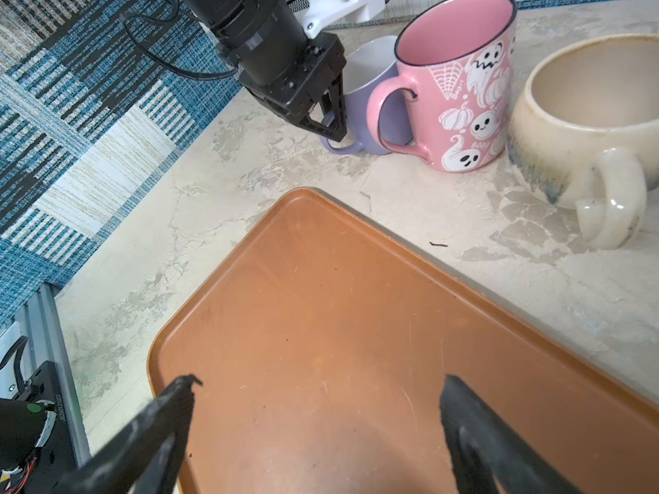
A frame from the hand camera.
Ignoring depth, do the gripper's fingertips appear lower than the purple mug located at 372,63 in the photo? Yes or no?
Yes.
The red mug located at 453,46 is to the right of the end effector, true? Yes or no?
Yes
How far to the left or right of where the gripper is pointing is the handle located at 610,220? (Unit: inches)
That's 6.4 in right.
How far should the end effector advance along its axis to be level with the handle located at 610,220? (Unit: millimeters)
The handle located at 610,220 is 82 mm ahead.
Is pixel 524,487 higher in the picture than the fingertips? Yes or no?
No.
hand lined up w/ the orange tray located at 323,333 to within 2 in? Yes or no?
No
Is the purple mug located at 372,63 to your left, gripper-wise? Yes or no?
No
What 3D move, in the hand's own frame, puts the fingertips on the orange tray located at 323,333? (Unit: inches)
It's 0.3 in right, 4.4 in down and 5.4 in forward.
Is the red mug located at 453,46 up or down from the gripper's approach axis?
To aim directly at the red mug located at 453,46, the end effector must shift, in its own frame, up.
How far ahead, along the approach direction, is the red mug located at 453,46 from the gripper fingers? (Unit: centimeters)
24.1 cm.
